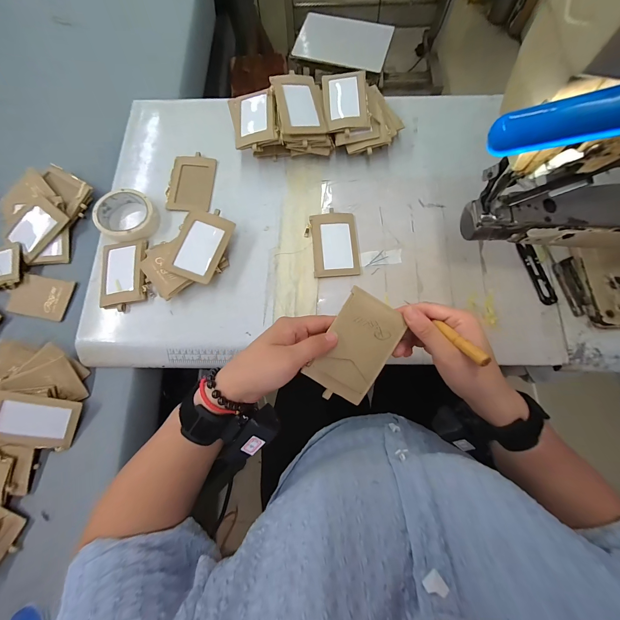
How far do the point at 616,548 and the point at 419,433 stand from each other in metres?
0.190

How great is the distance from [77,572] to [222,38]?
1.420 meters

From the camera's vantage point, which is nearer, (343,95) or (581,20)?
(581,20)

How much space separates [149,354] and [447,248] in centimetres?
50.7

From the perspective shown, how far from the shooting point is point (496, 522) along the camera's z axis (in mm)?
220

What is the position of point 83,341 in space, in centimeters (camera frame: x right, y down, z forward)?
(-35.0, 4.9, 42.3)

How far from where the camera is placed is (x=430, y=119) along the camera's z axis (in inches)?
20.18

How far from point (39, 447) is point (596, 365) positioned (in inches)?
33.16

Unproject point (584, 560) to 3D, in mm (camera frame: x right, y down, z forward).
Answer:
(197, 180, 196)

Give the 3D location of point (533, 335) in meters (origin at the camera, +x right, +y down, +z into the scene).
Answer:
(0.338, 0.038, 0.413)

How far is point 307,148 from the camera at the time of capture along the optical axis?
45.3 centimetres

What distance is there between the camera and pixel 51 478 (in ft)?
1.353

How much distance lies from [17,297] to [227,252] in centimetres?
38.8

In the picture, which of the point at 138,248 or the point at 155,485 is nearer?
the point at 155,485

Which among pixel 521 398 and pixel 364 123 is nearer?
pixel 521 398

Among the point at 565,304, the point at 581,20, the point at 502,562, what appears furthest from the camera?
the point at 565,304

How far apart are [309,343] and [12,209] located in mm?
634

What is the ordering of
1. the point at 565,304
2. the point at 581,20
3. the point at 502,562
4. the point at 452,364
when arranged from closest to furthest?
the point at 581,20 < the point at 502,562 < the point at 452,364 < the point at 565,304

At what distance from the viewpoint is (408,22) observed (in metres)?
1.245

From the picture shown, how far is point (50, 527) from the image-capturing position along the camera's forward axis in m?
0.393

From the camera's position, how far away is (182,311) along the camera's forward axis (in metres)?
0.430

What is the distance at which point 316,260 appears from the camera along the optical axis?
1.439 feet

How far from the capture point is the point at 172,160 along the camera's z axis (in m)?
0.500
